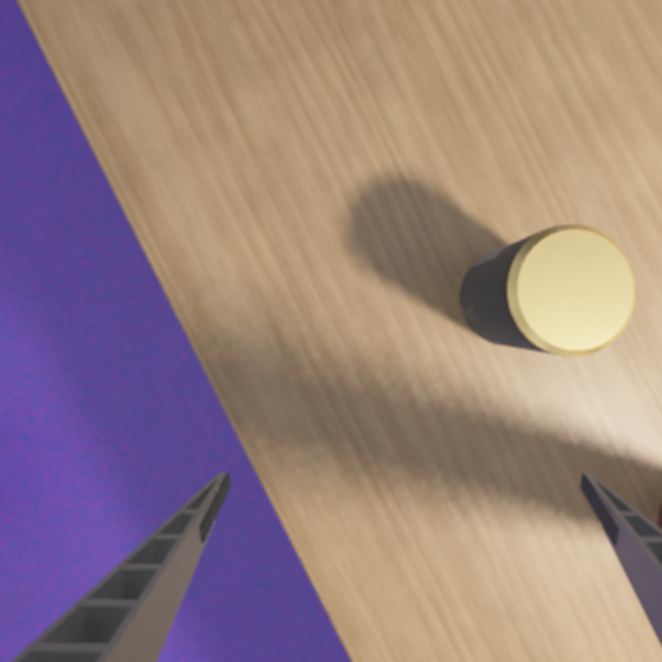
gripper has to go right for the can?
yes
How far in front of the end effector tip, along its axis, is the can in cm?
12.3
how far from the spot at (559, 77) are the gripper tips right now
Answer in cm.
35.7
